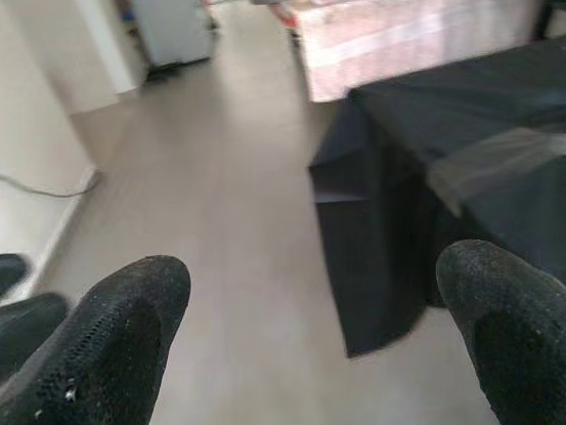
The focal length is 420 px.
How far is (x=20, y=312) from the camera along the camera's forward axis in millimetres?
201

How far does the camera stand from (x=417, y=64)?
1.09 m

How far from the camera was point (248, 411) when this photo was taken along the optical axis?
0.91 m

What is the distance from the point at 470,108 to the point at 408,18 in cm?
70.7

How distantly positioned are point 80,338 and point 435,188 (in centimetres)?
33.1

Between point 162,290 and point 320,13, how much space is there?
3.494ft

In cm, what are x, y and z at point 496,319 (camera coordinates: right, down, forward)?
(4.0, 2.0, 7.7)

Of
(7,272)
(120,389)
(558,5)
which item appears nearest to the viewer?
(120,389)

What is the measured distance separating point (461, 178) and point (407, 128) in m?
0.11

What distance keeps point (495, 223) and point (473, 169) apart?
7.3cm

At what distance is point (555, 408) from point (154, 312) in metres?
0.07

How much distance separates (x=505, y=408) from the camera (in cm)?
7.6

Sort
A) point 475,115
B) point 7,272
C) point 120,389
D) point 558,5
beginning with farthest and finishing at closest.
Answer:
point 558,5 > point 475,115 > point 7,272 > point 120,389

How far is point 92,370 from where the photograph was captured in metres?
0.06

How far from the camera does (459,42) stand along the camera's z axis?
3.512 ft

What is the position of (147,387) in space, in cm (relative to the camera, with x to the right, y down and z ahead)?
(-2.5, 3.2, 7.6)

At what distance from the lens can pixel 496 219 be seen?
28.4 cm

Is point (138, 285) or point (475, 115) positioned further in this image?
point (475, 115)

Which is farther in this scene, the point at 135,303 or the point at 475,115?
the point at 475,115

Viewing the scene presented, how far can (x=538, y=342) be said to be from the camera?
0.218 ft

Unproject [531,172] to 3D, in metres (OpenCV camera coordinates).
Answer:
(0.192, -0.031, 0.319)

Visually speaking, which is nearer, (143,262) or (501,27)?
(143,262)

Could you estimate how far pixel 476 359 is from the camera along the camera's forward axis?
0.09 metres
